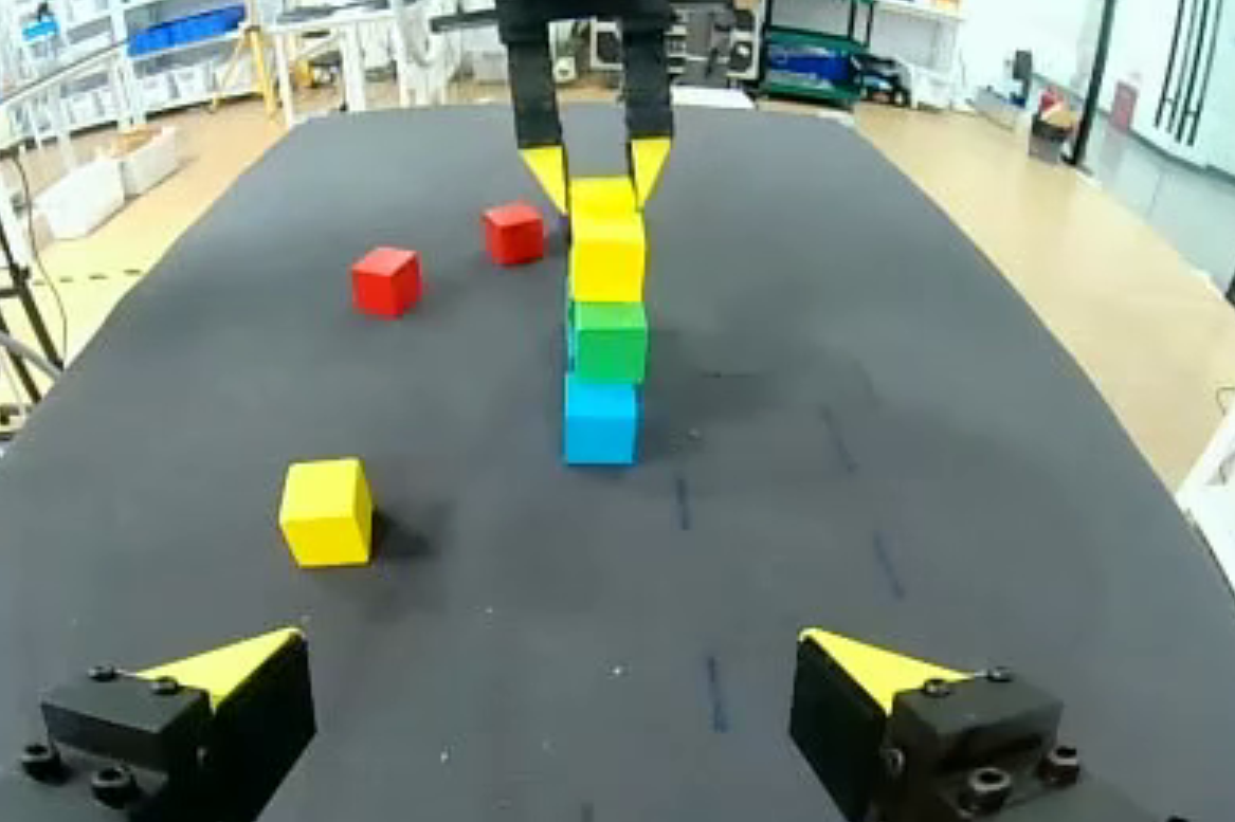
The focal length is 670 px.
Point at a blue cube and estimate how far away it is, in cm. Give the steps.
Position in the image: (601, 411)
Edges: (601, 382), (601, 464)
Apparent span = 464 - 382 = 82 px
Physical span ≈ 3.6 cm
Distance from the camera = focal length * physical span / apparent span = 670 * 3.6 / 82 = 29.4 cm
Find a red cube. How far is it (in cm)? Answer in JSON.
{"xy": [388, 271], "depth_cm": 37.4}
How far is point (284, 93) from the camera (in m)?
2.098
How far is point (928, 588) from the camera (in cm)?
24.1
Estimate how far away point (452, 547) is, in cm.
26.2
